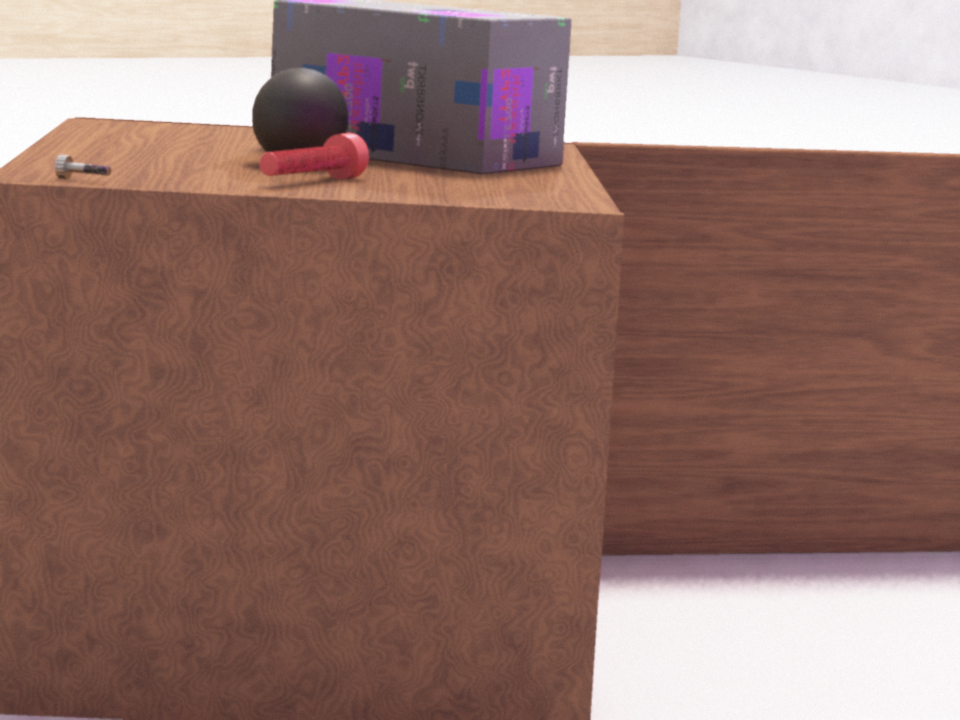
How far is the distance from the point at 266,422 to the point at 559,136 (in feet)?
0.770

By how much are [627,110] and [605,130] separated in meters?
0.373

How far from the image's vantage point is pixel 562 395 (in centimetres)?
103.1

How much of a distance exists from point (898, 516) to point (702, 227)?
0.647 feet

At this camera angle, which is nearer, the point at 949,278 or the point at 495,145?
the point at 495,145

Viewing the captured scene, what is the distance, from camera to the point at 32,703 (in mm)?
1047

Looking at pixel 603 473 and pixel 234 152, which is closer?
pixel 603 473

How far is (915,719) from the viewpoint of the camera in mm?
1108

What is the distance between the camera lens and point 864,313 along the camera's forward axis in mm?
1353

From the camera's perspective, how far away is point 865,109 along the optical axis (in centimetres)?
439.9

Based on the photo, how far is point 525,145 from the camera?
3.806 feet

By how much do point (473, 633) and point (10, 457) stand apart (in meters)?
0.200

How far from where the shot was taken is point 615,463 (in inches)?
52.55

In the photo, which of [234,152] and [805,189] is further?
[805,189]

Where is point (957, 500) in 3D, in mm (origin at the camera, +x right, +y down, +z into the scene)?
(258, 76, 1387)

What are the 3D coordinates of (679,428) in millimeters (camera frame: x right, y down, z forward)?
(104, 36, 1340)

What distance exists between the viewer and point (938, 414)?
137.4 cm
